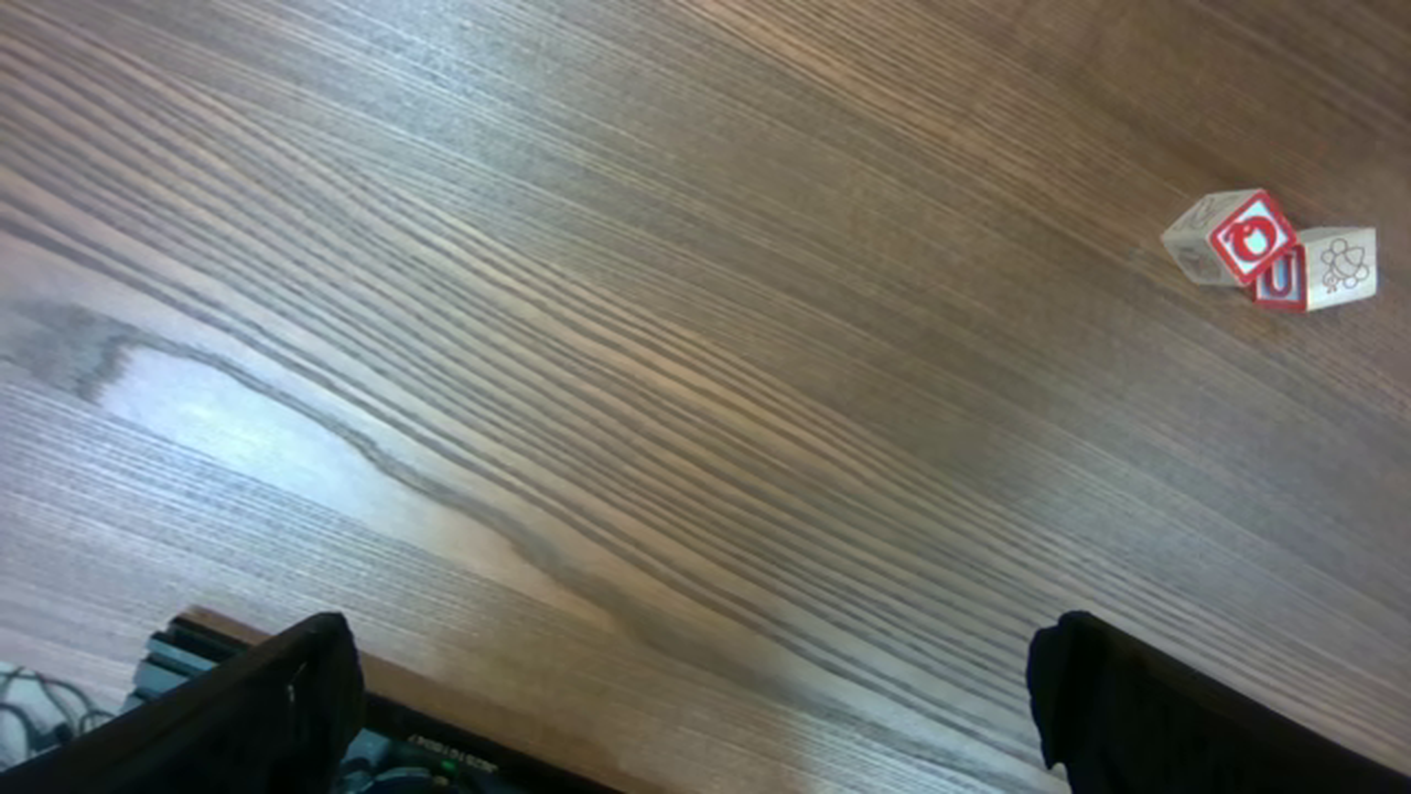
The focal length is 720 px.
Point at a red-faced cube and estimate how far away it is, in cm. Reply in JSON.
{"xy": [1226, 241], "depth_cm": 29.7}
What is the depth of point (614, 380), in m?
0.329
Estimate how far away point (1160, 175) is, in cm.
31.8
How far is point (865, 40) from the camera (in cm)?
30.3
